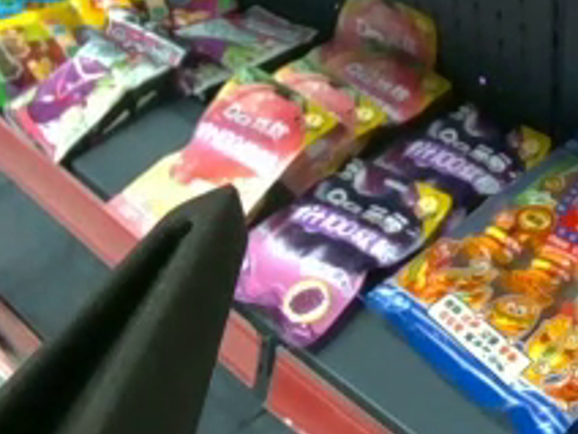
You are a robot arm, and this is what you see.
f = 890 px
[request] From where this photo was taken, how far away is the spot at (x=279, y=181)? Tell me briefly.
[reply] Close to 69.6 cm.
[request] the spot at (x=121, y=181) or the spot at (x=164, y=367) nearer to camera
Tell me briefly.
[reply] Closer: the spot at (x=164, y=367)
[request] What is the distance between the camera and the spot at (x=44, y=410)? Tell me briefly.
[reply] Approximately 9.7 cm.
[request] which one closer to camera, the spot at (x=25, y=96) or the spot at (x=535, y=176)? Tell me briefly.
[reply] Looks like the spot at (x=535, y=176).
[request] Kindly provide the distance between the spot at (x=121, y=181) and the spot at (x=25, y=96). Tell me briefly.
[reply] Roughly 13.7 cm.
